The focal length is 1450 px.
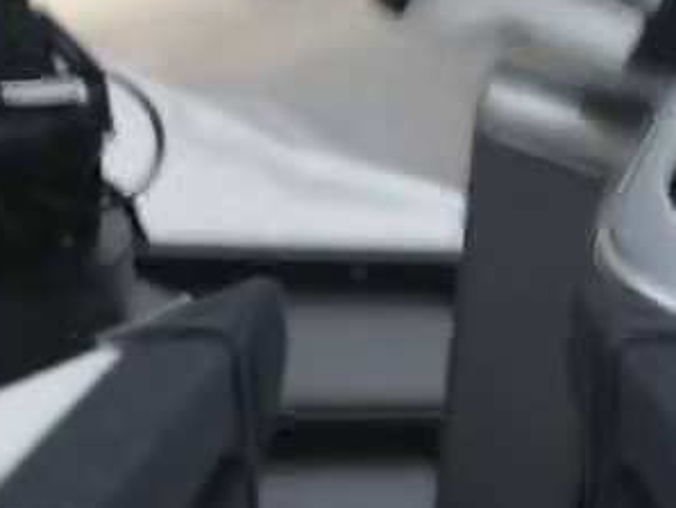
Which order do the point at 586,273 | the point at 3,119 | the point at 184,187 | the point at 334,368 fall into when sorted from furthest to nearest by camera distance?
the point at 184,187, the point at 334,368, the point at 3,119, the point at 586,273

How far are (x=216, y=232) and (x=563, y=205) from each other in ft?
1.779

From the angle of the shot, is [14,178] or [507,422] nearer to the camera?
[507,422]

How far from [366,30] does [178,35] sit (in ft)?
0.455

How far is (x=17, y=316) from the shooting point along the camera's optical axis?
0.666 metres

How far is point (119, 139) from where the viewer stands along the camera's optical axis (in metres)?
1.038

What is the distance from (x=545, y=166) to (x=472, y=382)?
8.4cm

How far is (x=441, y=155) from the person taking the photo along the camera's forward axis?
1043mm

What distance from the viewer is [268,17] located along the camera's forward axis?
3.381 feet

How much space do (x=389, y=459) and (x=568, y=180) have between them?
36.4 cm

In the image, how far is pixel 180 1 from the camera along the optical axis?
1.040 metres

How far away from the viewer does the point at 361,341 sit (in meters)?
0.840

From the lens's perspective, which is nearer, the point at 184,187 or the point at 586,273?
the point at 586,273

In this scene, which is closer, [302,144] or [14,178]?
[14,178]

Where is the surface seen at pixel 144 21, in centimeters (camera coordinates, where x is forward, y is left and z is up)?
(105.5, 13.8, 16.6)

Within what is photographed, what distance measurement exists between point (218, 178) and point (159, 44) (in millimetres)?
117

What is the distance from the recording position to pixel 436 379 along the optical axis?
31.88 inches

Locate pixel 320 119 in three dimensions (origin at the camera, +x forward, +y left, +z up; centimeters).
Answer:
(105.7, 1.2, 9.8)

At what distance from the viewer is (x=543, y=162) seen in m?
0.415

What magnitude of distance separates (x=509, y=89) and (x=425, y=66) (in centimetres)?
60.3

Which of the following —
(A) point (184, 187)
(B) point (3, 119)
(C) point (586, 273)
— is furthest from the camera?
(A) point (184, 187)

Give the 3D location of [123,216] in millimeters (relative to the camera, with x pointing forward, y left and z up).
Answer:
(736, 107, 19)

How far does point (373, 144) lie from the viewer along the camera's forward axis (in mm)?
1055
